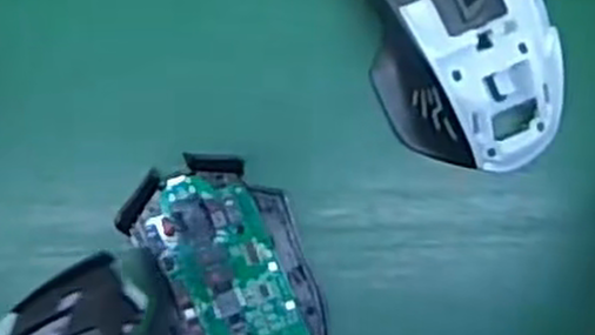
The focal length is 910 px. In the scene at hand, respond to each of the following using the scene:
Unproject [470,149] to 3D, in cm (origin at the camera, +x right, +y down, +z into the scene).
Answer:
(7.0, -0.7, 37.9)

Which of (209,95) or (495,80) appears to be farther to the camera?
(209,95)

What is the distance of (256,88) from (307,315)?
0.19 meters

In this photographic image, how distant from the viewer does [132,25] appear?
0.51 meters

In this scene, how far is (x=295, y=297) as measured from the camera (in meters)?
0.38

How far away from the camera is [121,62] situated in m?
0.51

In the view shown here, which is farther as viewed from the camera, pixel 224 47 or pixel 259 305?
pixel 224 47

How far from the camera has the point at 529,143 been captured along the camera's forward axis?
38.8cm

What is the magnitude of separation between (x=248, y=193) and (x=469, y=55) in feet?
0.34

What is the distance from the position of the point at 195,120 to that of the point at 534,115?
0.21m

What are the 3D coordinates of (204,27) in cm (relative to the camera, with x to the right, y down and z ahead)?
(-5.3, -7.9, 51.7)

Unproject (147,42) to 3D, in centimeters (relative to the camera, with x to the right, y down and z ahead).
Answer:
(-8.5, -7.0, 51.2)

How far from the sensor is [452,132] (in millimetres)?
376

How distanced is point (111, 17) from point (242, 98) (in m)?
0.09

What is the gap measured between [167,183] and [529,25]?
0.16 meters

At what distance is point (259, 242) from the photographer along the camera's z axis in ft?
1.23

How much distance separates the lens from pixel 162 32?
51.2 cm

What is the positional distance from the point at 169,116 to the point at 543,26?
0.23 metres

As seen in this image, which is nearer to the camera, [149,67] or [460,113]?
[460,113]

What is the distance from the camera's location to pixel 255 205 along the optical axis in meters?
0.38
